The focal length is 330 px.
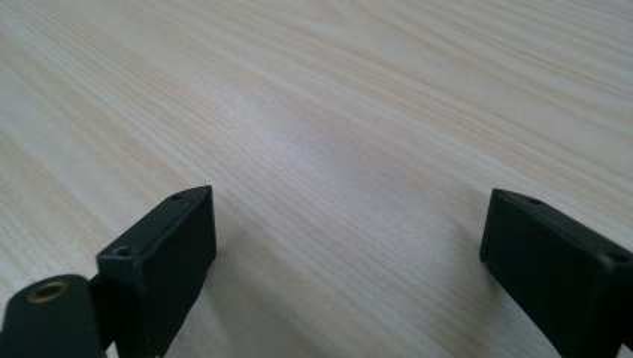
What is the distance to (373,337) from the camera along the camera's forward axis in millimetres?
93

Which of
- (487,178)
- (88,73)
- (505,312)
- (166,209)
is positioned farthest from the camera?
(88,73)

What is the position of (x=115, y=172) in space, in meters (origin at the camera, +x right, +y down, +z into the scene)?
(-0.074, -0.003, 0.119)

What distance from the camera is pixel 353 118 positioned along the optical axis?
129 millimetres

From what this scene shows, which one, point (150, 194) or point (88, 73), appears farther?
point (88, 73)

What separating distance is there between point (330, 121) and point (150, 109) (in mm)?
74

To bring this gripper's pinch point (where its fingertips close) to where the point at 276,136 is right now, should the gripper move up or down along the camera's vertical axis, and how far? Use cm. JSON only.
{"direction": "up", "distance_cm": 2.5}

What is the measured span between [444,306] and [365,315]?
24mm

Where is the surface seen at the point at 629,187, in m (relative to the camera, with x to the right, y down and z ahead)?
(0.112, 0.003, 0.115)

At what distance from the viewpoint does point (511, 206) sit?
7.8cm

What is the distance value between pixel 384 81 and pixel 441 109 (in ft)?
0.087

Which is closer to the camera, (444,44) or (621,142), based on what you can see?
(621,142)

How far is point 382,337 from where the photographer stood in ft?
0.306

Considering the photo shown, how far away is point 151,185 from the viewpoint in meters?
0.116

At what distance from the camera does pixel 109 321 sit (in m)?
0.056

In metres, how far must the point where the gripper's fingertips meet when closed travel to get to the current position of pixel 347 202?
0.002

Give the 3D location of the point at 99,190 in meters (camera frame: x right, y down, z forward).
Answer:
(-0.078, 0.004, 0.116)

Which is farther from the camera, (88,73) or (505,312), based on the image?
(88,73)

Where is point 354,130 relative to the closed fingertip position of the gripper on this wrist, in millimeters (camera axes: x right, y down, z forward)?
(6, -28, 15)

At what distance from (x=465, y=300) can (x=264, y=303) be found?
0.061 m

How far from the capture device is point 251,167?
0.119 meters

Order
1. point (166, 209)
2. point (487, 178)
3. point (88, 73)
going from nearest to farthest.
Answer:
point (166, 209)
point (487, 178)
point (88, 73)

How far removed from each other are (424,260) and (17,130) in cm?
16.2

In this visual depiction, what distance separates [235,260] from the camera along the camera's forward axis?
0.104 meters

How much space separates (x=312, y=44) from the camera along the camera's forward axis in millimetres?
149

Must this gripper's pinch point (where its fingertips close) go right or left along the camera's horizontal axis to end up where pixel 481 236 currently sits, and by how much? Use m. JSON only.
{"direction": "right", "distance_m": 0.046}

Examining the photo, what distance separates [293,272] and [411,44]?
0.380 feet
